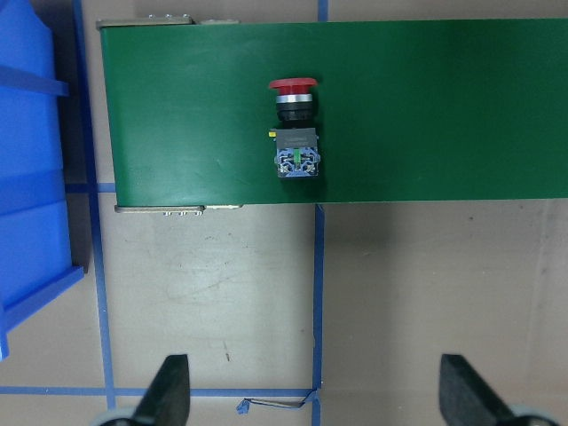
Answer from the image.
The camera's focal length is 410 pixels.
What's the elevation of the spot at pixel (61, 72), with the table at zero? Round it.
0 inches.
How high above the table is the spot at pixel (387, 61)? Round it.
3 inches.
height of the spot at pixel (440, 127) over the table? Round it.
3 inches.
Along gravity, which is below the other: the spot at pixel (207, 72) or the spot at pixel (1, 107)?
The spot at pixel (207, 72).
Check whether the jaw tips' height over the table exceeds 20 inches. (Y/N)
N.
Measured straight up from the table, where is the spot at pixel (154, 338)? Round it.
0 inches.
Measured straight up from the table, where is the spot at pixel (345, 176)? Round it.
3 inches.
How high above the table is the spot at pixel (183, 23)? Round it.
3 inches.
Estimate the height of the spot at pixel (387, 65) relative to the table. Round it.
3 inches.
